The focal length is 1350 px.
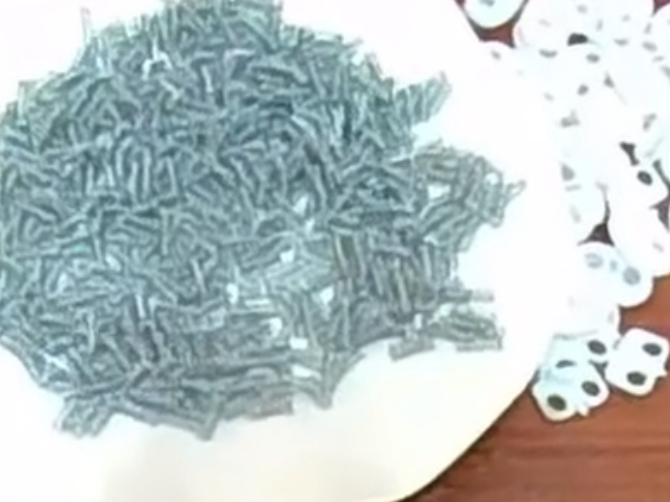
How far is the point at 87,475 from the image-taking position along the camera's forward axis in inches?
12.01

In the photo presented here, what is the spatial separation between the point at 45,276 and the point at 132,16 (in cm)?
8.7

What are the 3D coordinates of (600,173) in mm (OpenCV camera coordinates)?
(73, -22, 380)

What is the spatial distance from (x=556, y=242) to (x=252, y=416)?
3.55 inches

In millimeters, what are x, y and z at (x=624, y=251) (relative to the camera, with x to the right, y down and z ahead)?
(77, 0, 368)

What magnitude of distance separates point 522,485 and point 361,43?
0.132 m

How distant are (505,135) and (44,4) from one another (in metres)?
0.135

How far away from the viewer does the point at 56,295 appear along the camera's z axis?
1.104 feet

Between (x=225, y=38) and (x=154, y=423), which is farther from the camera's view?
(x=225, y=38)

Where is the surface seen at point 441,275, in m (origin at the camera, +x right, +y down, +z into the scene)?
(0.027, 0.006, 0.347)

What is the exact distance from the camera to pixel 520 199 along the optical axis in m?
0.359

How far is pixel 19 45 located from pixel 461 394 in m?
0.157

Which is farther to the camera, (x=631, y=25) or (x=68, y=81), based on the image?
(x=631, y=25)

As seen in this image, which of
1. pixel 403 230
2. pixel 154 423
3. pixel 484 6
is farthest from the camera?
pixel 484 6

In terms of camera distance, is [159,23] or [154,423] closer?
[154,423]

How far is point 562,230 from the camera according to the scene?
0.353 meters

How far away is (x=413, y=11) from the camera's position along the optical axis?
0.389 metres

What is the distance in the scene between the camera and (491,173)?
364 mm

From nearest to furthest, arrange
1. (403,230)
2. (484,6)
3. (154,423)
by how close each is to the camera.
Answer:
1. (154,423)
2. (403,230)
3. (484,6)

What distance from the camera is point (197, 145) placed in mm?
365

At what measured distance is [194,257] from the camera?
349mm

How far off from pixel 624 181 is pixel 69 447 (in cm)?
17.0

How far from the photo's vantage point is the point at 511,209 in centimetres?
35.7
